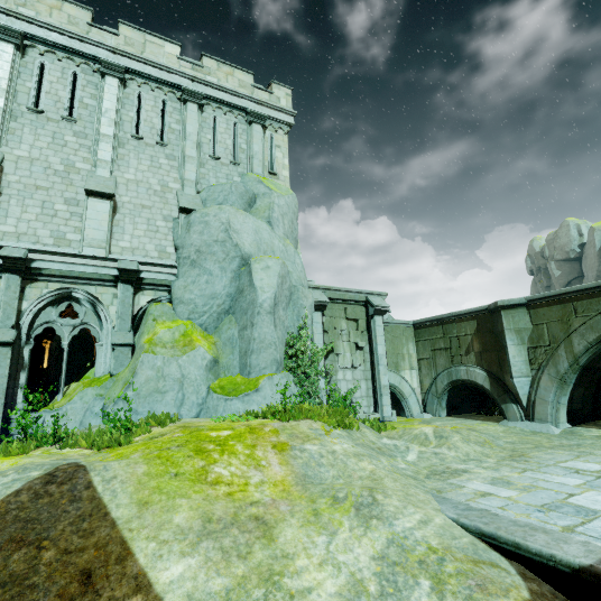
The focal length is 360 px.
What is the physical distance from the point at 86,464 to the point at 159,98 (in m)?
14.9

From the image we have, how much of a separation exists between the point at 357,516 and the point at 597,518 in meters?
3.47

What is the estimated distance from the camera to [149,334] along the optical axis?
11709 millimetres

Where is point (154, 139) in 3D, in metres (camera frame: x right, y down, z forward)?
(-6.12, -6.71, 14.68)

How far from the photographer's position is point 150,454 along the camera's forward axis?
652 centimetres

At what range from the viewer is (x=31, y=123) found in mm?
12495

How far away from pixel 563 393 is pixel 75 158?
1965 centimetres

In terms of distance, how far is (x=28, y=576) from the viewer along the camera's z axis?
4023mm

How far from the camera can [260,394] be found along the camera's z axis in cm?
1121

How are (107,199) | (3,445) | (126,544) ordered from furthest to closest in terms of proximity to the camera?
(107,199)
(3,445)
(126,544)

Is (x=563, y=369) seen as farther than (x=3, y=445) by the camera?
Yes

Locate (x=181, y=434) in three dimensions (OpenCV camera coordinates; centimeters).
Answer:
(-271, 301, 806)

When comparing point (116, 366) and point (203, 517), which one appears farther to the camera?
point (116, 366)

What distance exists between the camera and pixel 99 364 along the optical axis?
11919mm

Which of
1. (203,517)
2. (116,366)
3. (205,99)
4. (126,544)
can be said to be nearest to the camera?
(126,544)

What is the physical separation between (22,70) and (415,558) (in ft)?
60.3

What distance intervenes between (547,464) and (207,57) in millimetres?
20040

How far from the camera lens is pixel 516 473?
791 centimetres

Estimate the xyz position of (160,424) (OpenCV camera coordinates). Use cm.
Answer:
(-362, 319, 920)

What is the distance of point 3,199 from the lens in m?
11.4

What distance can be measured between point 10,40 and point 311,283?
14.3m

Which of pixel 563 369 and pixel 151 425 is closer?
pixel 151 425

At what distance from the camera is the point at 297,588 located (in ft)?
13.9
